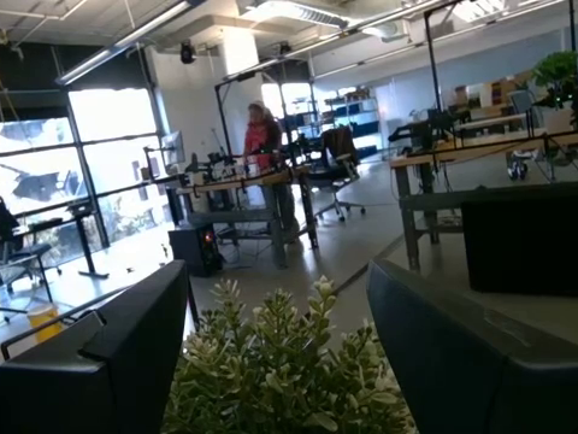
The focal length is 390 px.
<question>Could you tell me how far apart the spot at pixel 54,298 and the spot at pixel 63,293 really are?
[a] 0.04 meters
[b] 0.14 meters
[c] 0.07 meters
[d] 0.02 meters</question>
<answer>c</answer>
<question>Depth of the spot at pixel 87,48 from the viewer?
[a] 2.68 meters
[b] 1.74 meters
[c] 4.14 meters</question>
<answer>c</answer>
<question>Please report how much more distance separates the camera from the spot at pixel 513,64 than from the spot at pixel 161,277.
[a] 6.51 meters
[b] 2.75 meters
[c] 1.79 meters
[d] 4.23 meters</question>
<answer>d</answer>
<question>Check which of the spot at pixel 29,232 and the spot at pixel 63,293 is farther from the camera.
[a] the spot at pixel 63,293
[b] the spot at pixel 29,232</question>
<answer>b</answer>
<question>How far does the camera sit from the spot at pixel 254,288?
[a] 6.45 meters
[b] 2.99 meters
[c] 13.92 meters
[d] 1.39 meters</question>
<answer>b</answer>
